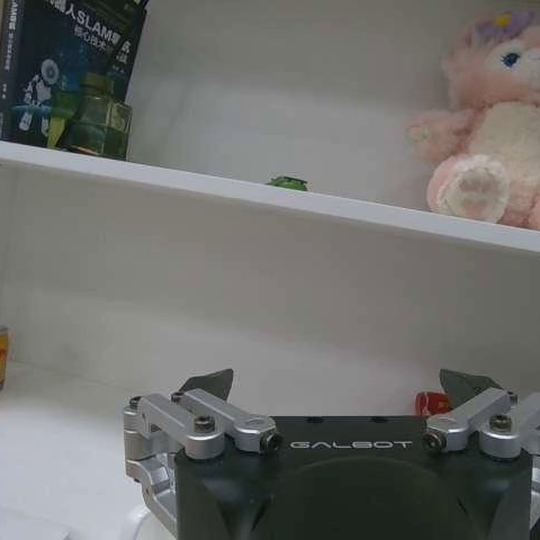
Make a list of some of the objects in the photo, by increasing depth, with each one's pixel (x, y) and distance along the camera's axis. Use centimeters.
- small green object: [290, 182], 52.0 cm
- green glass bottle: [90, 120], 57.6 cm

